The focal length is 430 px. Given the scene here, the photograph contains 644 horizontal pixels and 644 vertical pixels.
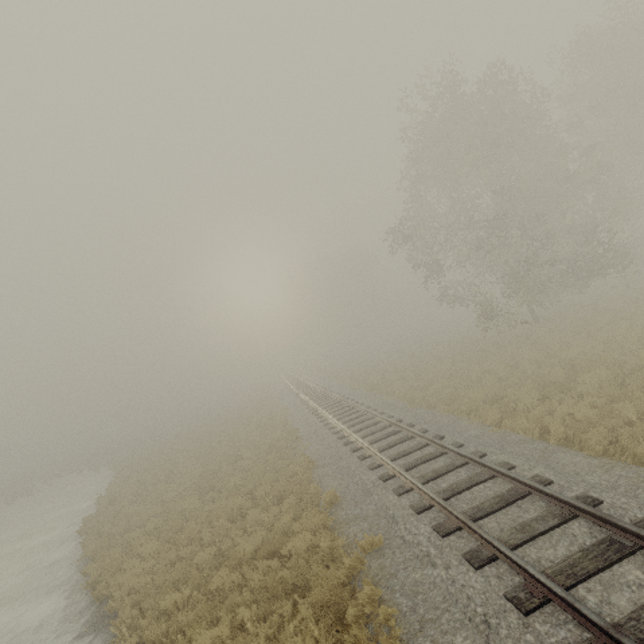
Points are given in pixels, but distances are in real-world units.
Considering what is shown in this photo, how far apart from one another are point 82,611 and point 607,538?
13464mm

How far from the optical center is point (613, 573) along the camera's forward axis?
528 centimetres

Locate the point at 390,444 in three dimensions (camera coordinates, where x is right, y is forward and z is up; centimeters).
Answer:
(230, 1398, -410)

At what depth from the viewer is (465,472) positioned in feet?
32.5

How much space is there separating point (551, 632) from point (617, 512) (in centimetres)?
264

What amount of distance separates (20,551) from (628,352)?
97.9 feet

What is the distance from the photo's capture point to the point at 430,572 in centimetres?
698

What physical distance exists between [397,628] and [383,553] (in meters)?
2.21

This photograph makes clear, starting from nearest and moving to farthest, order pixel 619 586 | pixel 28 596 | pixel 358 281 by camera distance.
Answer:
pixel 619 586, pixel 28 596, pixel 358 281

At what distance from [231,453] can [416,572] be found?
18351 millimetres

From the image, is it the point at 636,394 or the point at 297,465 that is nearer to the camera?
the point at 636,394

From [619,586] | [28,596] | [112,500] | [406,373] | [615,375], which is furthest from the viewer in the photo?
[406,373]

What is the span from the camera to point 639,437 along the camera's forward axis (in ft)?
29.3

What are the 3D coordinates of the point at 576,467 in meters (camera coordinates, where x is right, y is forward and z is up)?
(5.31, 8.54, -3.05)

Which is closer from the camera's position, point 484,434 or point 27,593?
point 484,434

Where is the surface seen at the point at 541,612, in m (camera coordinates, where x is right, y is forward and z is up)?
(2.78, 5.13, -3.70)

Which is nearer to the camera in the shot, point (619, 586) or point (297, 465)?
point (619, 586)

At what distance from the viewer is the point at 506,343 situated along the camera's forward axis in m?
26.7

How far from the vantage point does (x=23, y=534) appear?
2705 cm

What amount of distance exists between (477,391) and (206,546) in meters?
11.7

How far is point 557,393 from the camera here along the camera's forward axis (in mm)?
13749
